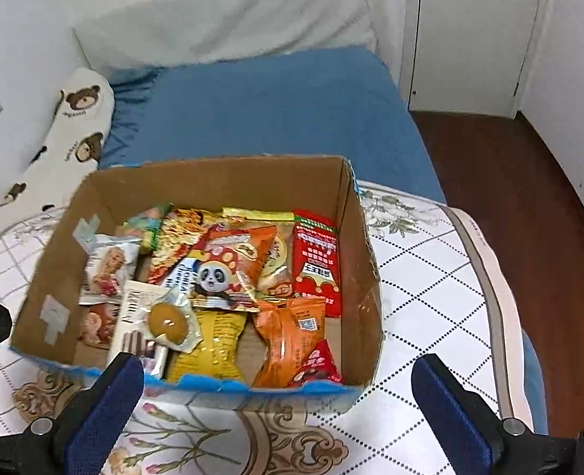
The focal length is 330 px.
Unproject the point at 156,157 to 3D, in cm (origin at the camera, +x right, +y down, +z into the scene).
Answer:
(-48.3, -29.4, 108.4)

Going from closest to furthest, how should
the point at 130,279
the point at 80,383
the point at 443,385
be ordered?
the point at 443,385
the point at 80,383
the point at 130,279

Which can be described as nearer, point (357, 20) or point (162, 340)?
point (162, 340)

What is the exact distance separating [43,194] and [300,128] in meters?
0.961

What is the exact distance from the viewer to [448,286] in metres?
0.369

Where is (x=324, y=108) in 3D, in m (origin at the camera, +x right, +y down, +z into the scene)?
(0.121, -0.477, 1.144)

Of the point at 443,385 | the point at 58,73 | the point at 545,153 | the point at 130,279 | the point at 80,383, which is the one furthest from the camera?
the point at 545,153

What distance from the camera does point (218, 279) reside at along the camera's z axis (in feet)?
1.014

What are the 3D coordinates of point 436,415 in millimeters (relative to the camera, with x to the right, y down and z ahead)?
(46, 54, 84)

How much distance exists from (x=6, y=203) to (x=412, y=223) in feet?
4.314

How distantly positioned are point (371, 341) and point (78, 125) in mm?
1423

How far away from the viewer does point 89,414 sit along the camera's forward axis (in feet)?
0.214

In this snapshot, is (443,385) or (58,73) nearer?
(443,385)

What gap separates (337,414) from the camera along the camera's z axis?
0.289 metres

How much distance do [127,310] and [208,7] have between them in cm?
154.1

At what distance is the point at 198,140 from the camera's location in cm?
110.6

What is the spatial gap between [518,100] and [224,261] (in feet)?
7.766

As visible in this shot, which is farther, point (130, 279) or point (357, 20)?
point (357, 20)

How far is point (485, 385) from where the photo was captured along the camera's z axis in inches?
11.53

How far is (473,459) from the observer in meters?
0.060

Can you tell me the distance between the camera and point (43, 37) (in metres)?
1.004

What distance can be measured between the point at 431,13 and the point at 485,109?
2.670 ft

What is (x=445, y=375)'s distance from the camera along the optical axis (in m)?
0.088
